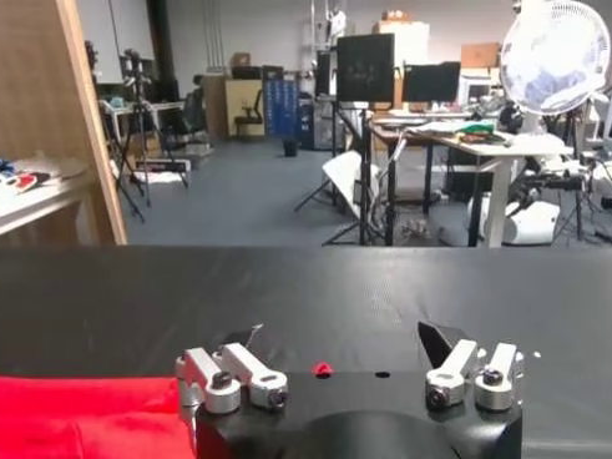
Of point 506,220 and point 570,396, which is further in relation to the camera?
point 506,220

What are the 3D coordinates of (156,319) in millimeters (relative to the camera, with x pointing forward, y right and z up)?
(442, -159, -96)

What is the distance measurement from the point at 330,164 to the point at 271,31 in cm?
503.4

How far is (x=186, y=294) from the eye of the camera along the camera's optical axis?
490mm

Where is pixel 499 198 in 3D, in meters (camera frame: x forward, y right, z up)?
(1.576, 0.760, 0.120)

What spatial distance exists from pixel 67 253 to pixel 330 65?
2.664 metres

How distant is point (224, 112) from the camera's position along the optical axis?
25.314 ft

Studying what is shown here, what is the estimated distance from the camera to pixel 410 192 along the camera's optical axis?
3732 mm

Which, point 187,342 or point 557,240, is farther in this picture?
point 557,240

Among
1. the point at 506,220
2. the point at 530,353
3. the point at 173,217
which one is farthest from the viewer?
the point at 173,217

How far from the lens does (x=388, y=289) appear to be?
1.586ft

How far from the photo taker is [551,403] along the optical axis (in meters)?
0.305

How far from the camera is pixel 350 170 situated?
342.2 centimetres

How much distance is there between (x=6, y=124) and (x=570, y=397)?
1.684 metres

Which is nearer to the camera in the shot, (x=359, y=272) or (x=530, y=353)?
(x=530, y=353)

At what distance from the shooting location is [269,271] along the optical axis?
1.780 feet

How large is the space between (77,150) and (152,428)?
143.3 cm

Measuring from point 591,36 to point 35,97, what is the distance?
5.975 feet

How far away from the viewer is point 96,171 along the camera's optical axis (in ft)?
3.581

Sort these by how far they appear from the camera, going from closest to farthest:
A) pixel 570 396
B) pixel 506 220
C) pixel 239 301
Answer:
pixel 570 396, pixel 239 301, pixel 506 220

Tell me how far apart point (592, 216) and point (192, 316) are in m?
3.482

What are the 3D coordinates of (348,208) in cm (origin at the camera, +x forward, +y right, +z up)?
(351.7, 36.8, 17.5)

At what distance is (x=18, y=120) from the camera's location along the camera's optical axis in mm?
1397
